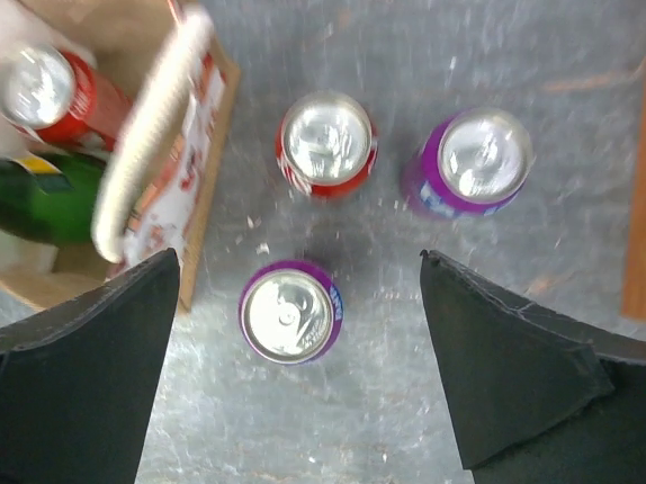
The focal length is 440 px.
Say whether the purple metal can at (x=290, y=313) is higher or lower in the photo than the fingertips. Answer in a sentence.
The purple metal can at (x=290, y=313) is lower in the photo.
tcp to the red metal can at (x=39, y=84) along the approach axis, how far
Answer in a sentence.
The remaining forward travel before the fingers are even with the red metal can at (x=39, y=84) is 15.6 centimetres.
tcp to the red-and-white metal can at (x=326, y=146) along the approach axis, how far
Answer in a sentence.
The remaining forward travel before the fingers are even with the red-and-white metal can at (x=326, y=146) is 11.6 centimetres.
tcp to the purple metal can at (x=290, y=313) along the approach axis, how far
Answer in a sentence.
The remaining forward travel before the fingers are even with the purple metal can at (x=290, y=313) is 3.5 centimetres.
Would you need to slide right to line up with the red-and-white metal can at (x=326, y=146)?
yep
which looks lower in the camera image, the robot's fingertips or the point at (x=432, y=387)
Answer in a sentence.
The point at (x=432, y=387) is lower in the camera image.
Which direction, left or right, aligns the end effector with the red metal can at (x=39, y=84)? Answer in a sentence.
Relative to the gripper, the red metal can at (x=39, y=84) is on the left.
